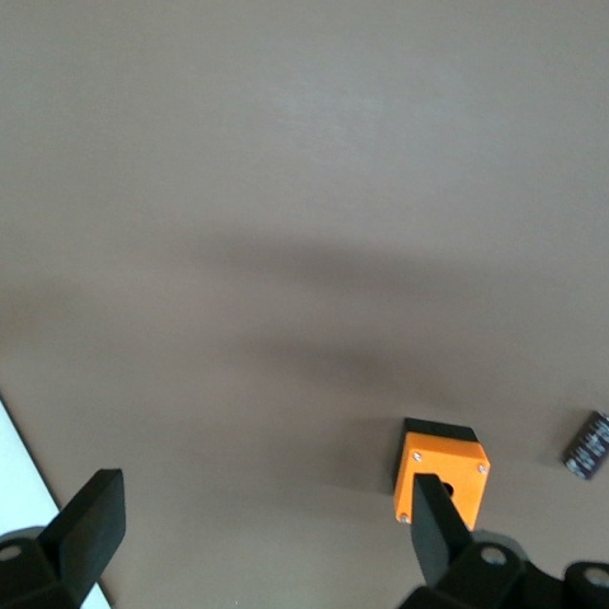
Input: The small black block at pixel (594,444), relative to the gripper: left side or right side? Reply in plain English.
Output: The lateral correction needed for the small black block at pixel (594,444) is to the right.
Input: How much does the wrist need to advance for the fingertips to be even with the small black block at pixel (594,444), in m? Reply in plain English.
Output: Measured along the approach axis, the fingertips are short of the small black block at pixel (594,444) by 0.288 meters.
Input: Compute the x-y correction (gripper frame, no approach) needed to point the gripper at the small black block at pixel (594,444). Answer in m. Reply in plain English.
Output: The in-plane displacement from the gripper axis to the small black block at pixel (594,444) amounts to 0.290 meters to the right and 0.106 meters down.
